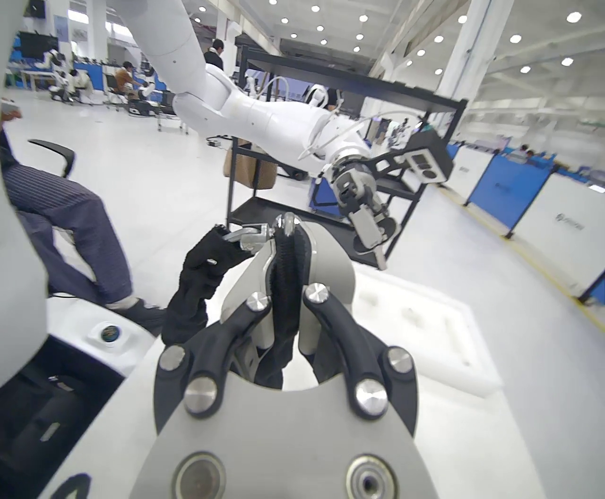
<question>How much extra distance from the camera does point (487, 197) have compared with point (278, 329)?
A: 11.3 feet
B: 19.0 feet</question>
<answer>A</answer>
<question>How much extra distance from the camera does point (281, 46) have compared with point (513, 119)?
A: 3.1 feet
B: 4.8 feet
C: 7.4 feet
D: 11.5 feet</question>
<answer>B</answer>
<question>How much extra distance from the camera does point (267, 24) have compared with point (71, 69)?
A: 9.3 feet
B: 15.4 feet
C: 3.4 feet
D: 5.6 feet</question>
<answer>D</answer>
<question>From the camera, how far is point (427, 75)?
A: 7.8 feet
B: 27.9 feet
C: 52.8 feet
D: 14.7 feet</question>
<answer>D</answer>
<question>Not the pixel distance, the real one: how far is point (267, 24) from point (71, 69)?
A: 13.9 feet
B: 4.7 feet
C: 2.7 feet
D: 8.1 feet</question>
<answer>A</answer>
